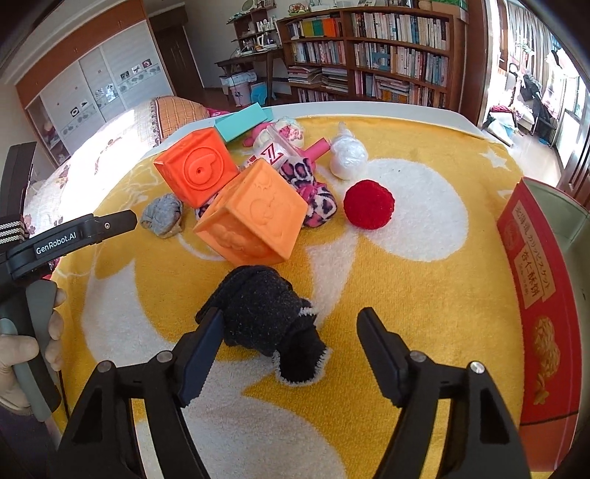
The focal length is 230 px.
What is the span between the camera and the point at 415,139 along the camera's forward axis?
0.27m

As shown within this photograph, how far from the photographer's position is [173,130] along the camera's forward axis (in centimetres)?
100.4

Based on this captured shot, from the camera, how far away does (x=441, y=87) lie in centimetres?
83.7

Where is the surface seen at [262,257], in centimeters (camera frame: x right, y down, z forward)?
(-1.8, 0.4, 15.0)

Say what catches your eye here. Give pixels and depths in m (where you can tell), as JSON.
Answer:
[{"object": "red box", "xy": [546, 302]}, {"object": "black sock", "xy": [266, 317], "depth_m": 0.110}]

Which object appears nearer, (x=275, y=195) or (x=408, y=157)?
(x=275, y=195)

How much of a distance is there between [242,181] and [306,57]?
87.65 inches

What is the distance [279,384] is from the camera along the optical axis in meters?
0.12

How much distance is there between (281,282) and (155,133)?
1.33 m

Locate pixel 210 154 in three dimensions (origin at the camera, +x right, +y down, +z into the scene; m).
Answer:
(-0.067, -0.081, 0.169)

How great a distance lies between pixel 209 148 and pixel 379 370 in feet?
0.63

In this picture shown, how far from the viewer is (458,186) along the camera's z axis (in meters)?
0.20

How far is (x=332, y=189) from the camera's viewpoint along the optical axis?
22.4 cm

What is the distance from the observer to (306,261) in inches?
6.85

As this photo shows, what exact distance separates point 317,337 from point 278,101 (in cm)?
295.1

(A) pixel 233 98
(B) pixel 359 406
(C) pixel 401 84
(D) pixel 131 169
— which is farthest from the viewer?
(A) pixel 233 98

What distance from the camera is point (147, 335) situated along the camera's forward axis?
0.15 m

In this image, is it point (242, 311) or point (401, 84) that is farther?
point (401, 84)
